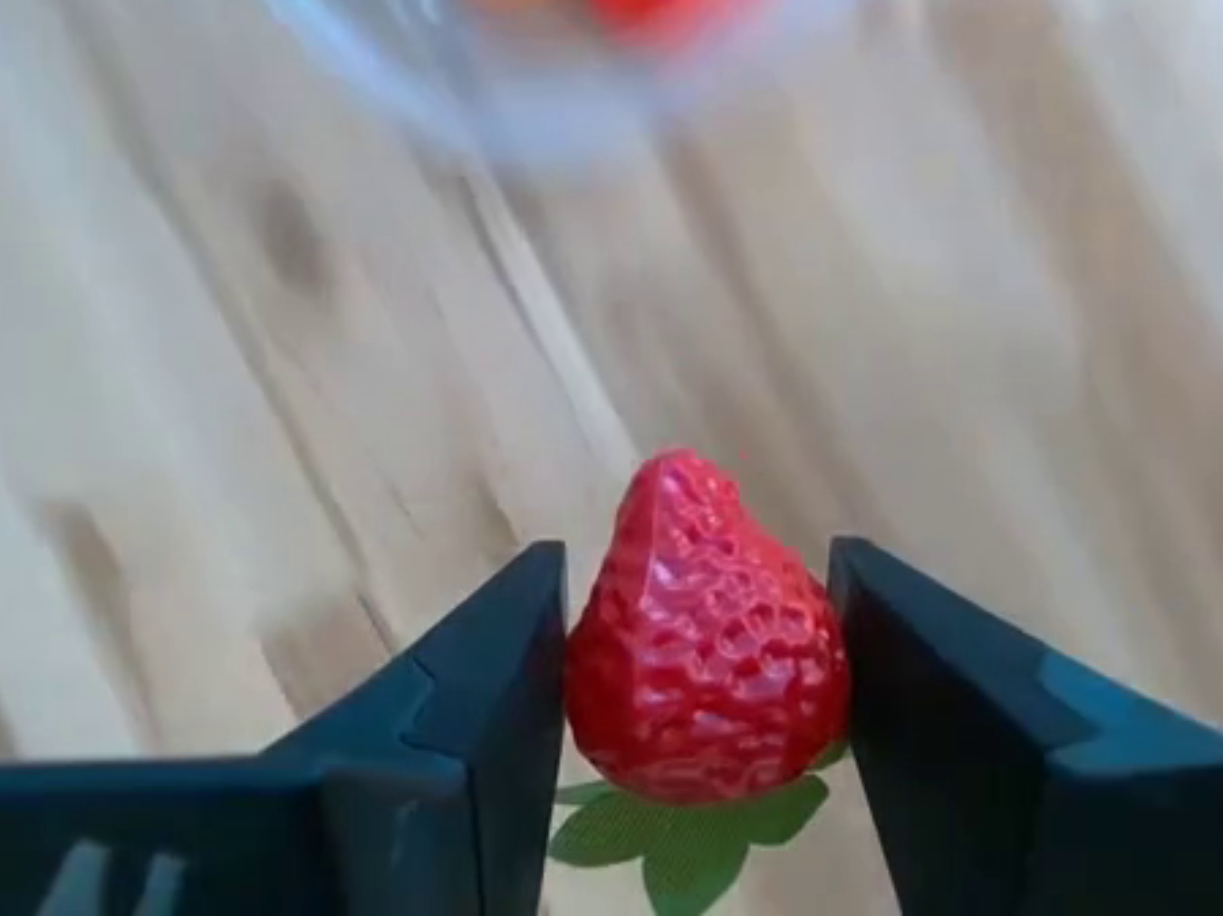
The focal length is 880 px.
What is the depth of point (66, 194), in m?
0.282
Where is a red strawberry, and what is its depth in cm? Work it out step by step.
Location: (707, 670)
Edges: (661, 800), (764, 533)
Size in the image = sqrt((764 - 661)^2 + (800 - 533)^2) = 286 px
Actual size: about 2.9 cm
Distance from the camera = focal length * actual size / size in the image = 880 * 2.9 / 286 = 8.9 cm
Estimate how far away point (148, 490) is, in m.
0.285
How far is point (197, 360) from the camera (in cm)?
28.2
